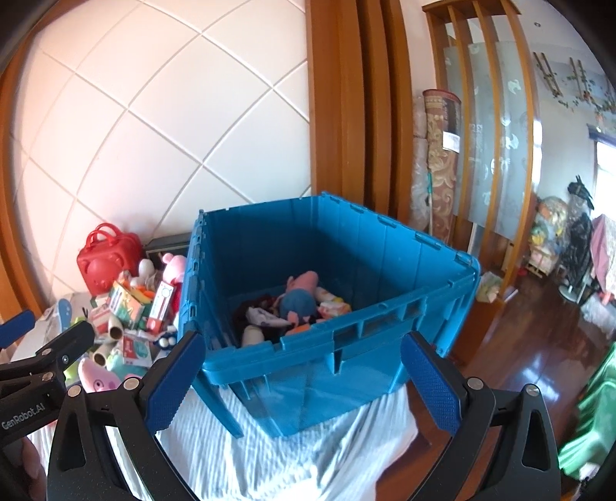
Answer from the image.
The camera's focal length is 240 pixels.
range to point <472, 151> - 1.003 meters
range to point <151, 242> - 0.785 meters
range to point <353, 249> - 0.611 meters
